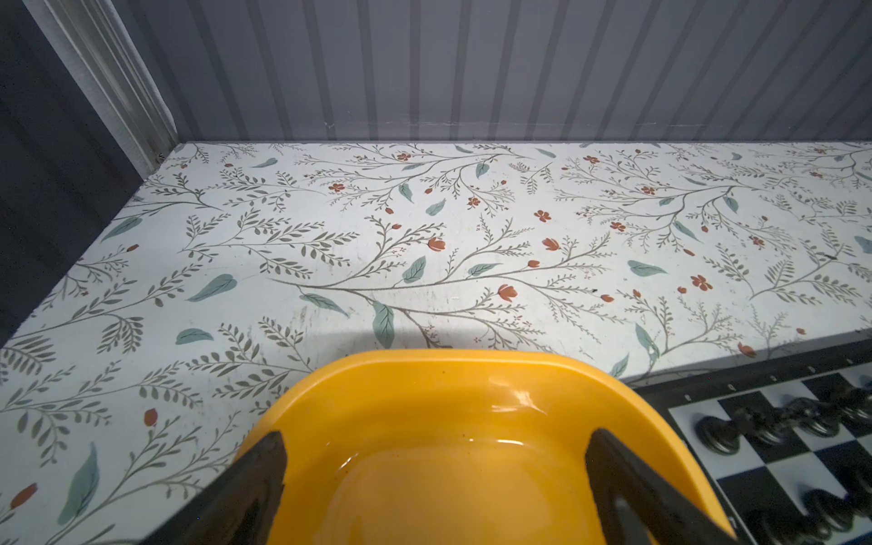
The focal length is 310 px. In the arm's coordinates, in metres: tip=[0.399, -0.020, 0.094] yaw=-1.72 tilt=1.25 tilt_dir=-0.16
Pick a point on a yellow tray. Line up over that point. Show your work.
Yellow tray: at (437, 443)
Going straight down, the gripper lands at: (428, 505)
Gap right in the image: about 0.004 m
Gap up in the image: about 0.024 m
Image right, in the arm's axes = (cos(yaw), sin(yaw)) = (cos(-1.72), sin(-1.72)) = (-0.149, -0.989)
Image up, in the arm's axes = (-sin(yaw), cos(yaw)) = (0.989, -0.149)
Move = gap right * image right + gap up * image up = 0.004 * (-0.149, -0.989) + 0.024 * (0.989, -0.149) = (0.023, -0.008) m
Goal = tip + move = (0.399, -0.020) + (0.023, -0.008) = (0.422, -0.028) m
Distance to move = sqrt(0.023^2 + (-0.008)^2) = 0.024 m
Lined up already (within 0.02 m)? 0.024 >= 0.02, so no
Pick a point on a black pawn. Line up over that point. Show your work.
Black pawn: at (715, 432)
Going straight down, the gripper lands at: (428, 505)
Gap right in the image: about 0.147 m
Gap up in the image: about 0.023 m
Image right, in the arm's axes = (cos(yaw), sin(yaw)) = (cos(-1.72), sin(-1.72)) = (-0.149, -0.989)
Image up, in the arm's axes = (-sin(yaw), cos(yaw)) = (0.989, -0.149)
Move = gap right * image right + gap up * image up = 0.147 * (-0.149, -0.989) + 0.023 * (0.989, -0.149) = (0.001, -0.149) m
Goal = tip + move = (0.399, -0.020) + (0.001, -0.149) = (0.400, -0.169) m
Distance to move = sqrt(0.001^2 + (-0.149)^2) = 0.149 m
Lined up already (within 0.02 m)? 0.149 >= 0.02, so no
